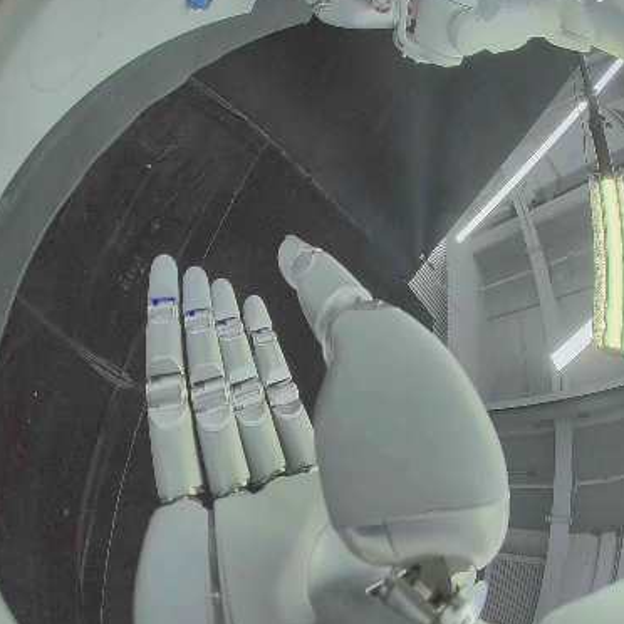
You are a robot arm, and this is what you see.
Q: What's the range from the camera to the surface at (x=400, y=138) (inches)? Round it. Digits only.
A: 35
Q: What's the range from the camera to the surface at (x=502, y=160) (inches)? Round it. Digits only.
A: 34
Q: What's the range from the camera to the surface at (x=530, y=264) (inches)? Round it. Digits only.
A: 72
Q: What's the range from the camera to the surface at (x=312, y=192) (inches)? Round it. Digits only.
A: 37
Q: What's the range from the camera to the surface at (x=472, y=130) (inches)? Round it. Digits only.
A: 32
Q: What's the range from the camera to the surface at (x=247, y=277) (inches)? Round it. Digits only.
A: 29
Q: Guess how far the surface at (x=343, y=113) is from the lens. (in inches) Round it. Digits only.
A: 32
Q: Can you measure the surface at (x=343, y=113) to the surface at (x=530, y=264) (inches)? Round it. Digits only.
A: 101
